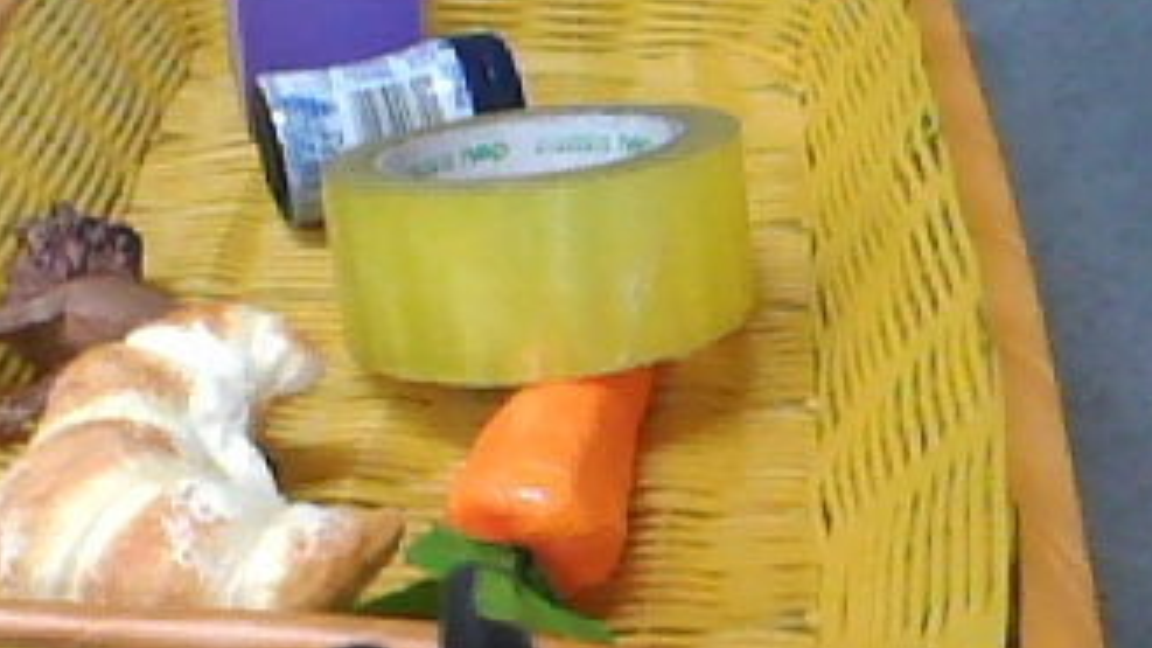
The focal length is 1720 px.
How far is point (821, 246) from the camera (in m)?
0.51
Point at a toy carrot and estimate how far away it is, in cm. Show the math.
Location: (544, 478)
Opposite edges: (466, 455), (631, 485)
Span in pixels = √((631 − 466)² + (485 − 455)²) = 168 px
True span ≈ 3.8 cm
Depth = focal length × true span ÷ span in pixels = 1720 × 3.8 ÷ 168 = 38.9 cm
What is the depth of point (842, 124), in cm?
53.6
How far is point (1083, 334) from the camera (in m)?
0.50
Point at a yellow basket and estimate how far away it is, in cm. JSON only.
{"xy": [856, 548], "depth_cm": 38.8}
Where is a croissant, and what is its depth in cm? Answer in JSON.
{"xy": [141, 499], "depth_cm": 35.2}
